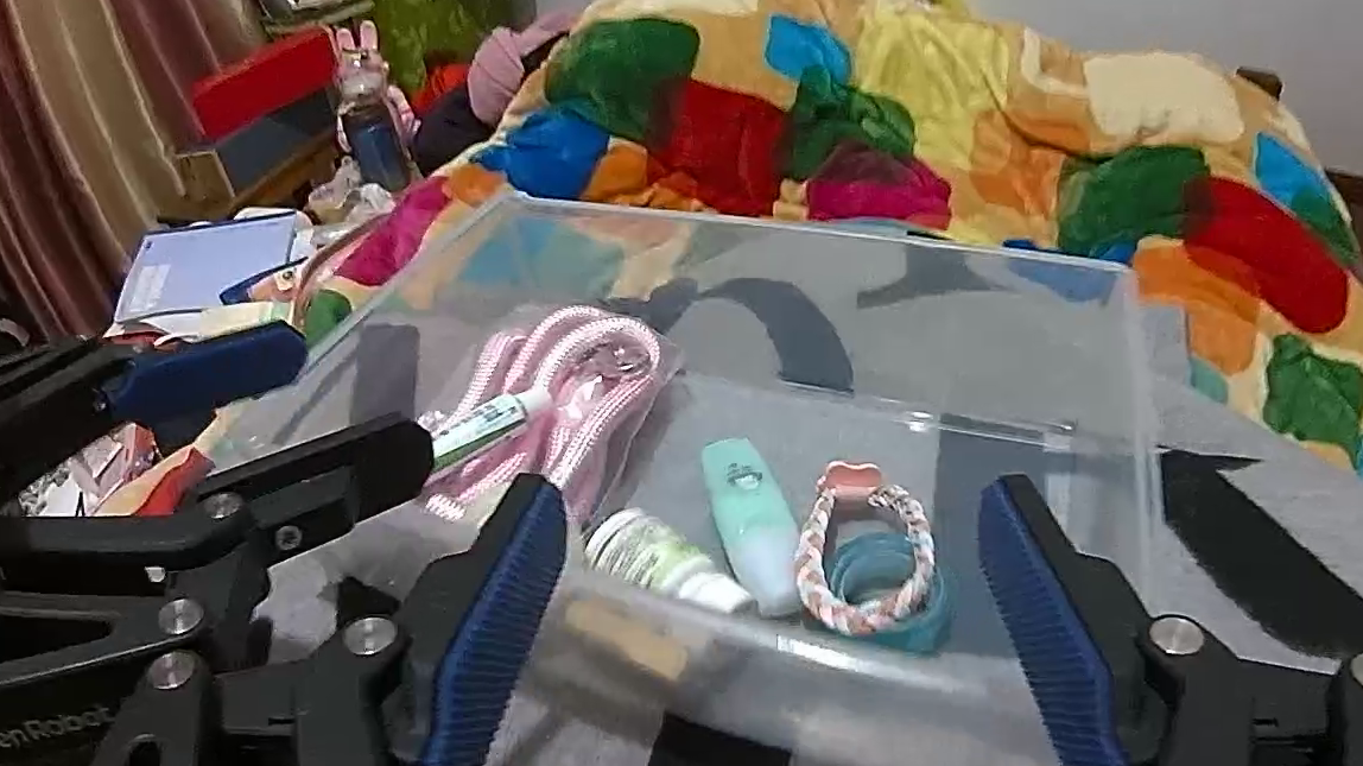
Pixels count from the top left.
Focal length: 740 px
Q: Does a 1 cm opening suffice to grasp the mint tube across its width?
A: no
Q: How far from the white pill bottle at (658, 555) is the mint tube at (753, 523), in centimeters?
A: The actual distance between the mint tube and the white pill bottle is close to 3.9 cm.
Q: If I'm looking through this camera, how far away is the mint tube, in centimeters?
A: From where the picture was taken, the mint tube is about 22.6 cm away.
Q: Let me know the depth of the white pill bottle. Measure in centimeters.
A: The depth of the white pill bottle is 19.8 cm.
